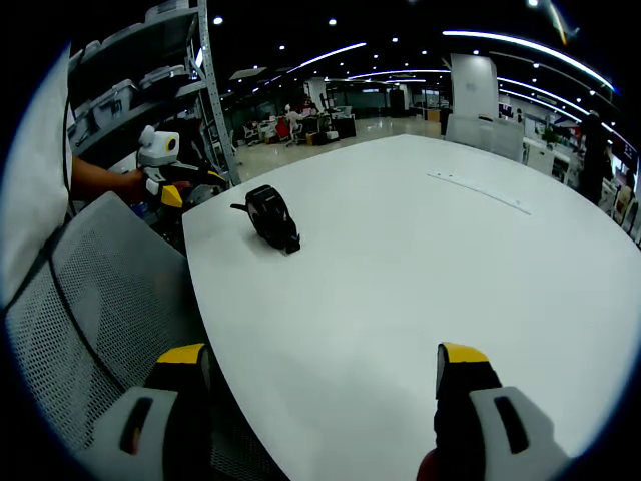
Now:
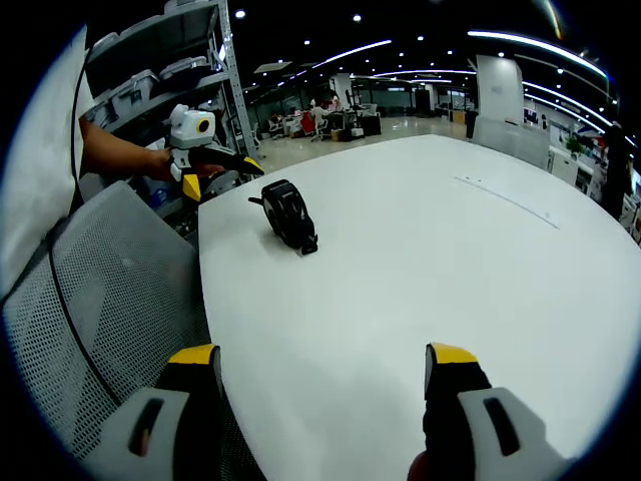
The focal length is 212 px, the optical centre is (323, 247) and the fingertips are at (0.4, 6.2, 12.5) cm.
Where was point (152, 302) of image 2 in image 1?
[148, 306]
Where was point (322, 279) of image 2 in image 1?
[307, 278]
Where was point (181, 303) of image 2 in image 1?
[176, 306]
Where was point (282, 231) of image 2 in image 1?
[267, 233]
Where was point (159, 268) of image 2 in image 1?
[152, 274]
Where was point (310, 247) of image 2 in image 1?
[294, 246]
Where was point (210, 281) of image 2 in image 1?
[201, 285]
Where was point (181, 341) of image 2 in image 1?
[179, 342]
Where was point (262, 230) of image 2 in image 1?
[247, 234]
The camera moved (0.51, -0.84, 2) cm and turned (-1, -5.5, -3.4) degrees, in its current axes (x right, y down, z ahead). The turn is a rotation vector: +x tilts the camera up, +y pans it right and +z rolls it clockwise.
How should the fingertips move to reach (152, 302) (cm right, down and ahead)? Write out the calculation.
Same point in image 1: (148, 306)
Lens distortion: too large to triangulate
Estimated depth ≈ 17.2 cm
Right of the camera ≈ -18.9 cm
Down from the camera ≈ 6.0 cm
From the fingertips = (right, down, depth) − fingertips = (-18.9, 6.0, 17.2) − (0.4, 6.2, 12.5) = (-19.3, -0.2, 4.7) cm
Between the fingers? no
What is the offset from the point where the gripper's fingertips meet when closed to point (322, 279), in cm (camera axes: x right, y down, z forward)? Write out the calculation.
Same point in image 1: (307, 278)
Lens distortion: small
Without the rotation = (307, 278) rotated by (1, 5.5, 3.4) degrees = (326, 274)
Shift in y = 274 − 279 = -5 px, too small to triangulate
Estimated depth ≈ 24.6 cm
Right of the camera = (x − centre x) × depth / focal length = (322 − 323) × 24.6 / 212 = -0.1 cm
Down from the camera = (y − centre y) × depth / focal length = (279 − 247) × 24.6 / 212 = 3.7 cm
From the fingertips = (right, down, depth) − fingertips = (-0.1, 3.7, 24.6) − (0.4, 6.2, 12.5) = (-0.5, -2.5, 12.1) cm
Between the fingers? no
